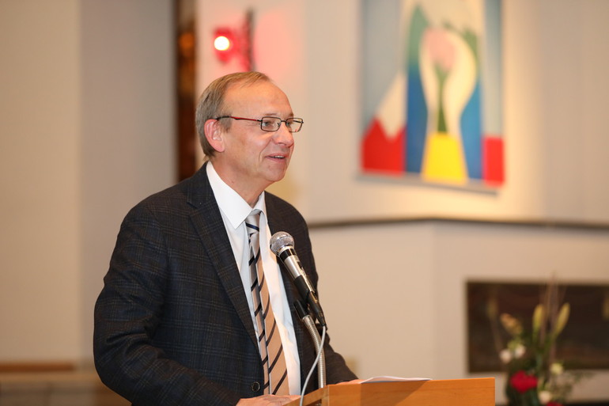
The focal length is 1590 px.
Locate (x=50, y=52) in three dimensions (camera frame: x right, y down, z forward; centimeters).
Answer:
(-180, -107, 1132)

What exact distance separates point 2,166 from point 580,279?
411 cm

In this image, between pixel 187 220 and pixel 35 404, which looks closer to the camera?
pixel 187 220

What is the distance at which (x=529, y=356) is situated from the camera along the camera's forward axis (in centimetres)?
949

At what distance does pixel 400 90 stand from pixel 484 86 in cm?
101

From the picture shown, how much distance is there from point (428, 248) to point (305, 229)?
4.60m

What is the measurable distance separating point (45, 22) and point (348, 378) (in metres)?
6.89

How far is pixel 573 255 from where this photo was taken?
11.2 m

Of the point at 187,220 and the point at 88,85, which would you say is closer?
the point at 187,220

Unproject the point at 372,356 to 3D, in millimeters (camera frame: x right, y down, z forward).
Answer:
(431, 966, 10039)

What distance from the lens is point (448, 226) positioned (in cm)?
1016

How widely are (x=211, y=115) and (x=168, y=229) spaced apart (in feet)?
1.87

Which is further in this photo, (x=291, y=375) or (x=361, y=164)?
(x=361, y=164)

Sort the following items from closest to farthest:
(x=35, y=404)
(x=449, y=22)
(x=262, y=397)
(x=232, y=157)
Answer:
(x=262, y=397) → (x=232, y=157) → (x=35, y=404) → (x=449, y=22)

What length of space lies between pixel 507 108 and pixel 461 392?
9312 mm

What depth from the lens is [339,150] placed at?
11.4m

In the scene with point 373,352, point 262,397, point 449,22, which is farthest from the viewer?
point 449,22

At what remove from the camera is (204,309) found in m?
4.48

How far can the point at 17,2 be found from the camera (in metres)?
11.2

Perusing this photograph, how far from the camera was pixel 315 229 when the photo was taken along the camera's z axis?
34.7 ft

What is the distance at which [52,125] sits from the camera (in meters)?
11.3

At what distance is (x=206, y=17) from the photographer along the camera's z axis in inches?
454

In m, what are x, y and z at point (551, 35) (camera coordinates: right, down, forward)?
(2.09, -1.42, 13.47)
